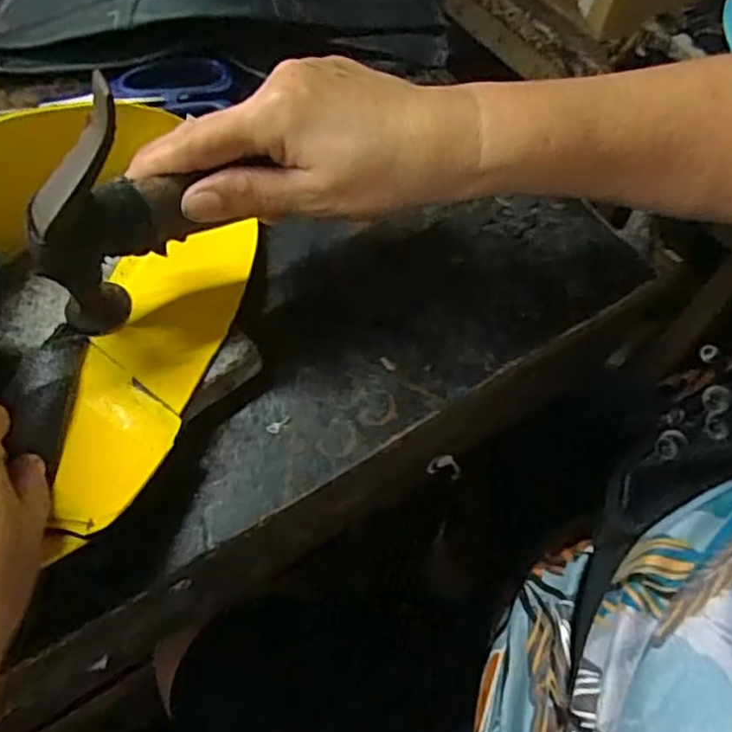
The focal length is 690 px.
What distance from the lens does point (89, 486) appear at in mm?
270

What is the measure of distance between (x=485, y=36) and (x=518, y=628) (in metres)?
0.918

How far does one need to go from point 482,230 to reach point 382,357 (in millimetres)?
100

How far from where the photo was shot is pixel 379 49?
44.8cm

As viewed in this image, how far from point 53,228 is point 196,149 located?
0.209 ft

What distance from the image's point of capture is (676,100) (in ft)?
0.949

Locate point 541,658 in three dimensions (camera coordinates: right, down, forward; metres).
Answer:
(0.085, 0.142, 0.346)

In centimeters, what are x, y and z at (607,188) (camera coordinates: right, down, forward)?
(10.5, -7.7, 30.1)

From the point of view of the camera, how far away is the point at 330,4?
0.438m

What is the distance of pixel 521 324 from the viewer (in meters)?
0.355

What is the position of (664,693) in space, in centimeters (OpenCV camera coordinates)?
(10.5, 11.5, 25.4)

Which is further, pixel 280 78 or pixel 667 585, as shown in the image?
pixel 667 585

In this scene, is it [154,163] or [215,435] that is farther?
[215,435]

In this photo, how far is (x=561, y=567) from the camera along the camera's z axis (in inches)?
15.31

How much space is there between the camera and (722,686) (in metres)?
0.246

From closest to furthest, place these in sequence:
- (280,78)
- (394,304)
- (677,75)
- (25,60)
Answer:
1. (280,78)
2. (677,75)
3. (394,304)
4. (25,60)

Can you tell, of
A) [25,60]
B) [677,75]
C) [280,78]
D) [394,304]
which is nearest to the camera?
[280,78]

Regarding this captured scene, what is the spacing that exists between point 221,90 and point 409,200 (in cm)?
21.0

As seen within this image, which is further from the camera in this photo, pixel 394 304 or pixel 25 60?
pixel 25 60

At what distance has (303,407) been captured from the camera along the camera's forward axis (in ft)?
1.064

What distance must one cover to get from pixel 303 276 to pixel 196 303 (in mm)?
62

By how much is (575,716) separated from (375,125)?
0.870 ft

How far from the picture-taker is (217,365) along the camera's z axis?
31.1 centimetres
